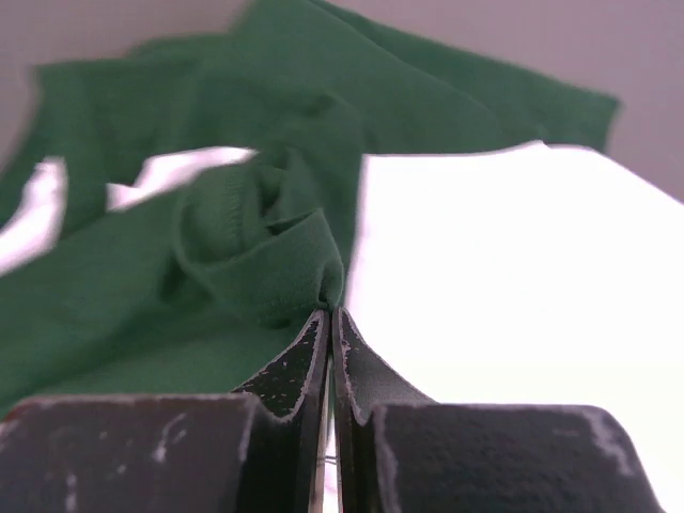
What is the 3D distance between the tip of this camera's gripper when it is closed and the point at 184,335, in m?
0.09

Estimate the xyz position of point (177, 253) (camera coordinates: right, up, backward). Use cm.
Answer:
(-7.6, 0.3, -19.3)

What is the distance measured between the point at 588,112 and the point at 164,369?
0.27 m

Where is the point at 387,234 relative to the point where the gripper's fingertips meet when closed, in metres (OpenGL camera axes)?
(0.029, 0.034, -0.082)

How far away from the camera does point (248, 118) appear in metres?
0.22

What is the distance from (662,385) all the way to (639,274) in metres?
0.07

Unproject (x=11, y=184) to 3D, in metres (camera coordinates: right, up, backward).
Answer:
(-0.180, 0.041, -0.225)

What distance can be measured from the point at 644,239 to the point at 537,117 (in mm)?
94

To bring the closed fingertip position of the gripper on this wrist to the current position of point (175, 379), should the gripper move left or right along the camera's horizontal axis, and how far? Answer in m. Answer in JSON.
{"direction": "left", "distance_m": 0.073}

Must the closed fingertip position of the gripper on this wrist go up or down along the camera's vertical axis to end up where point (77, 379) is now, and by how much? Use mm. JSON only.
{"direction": "down", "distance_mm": 37}

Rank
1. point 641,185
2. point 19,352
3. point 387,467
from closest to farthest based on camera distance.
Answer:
point 387,467 < point 19,352 < point 641,185

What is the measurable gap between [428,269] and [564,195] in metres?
0.09

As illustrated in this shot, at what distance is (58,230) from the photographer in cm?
21.8

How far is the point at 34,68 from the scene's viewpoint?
232mm

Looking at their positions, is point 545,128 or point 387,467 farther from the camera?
point 545,128

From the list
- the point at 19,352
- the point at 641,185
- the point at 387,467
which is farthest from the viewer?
the point at 641,185

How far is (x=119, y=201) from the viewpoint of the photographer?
8.64 inches

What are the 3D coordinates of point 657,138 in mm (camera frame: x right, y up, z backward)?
(190, 73, -248)

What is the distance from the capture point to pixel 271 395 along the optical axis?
75mm

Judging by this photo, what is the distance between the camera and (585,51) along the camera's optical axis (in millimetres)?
249

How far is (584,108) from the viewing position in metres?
0.24

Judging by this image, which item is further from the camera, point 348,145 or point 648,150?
point 648,150

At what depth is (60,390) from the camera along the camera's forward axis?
19.5 cm

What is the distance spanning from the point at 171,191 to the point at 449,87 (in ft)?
0.52

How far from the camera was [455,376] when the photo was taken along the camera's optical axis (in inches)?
9.22

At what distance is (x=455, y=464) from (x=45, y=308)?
0.23 meters
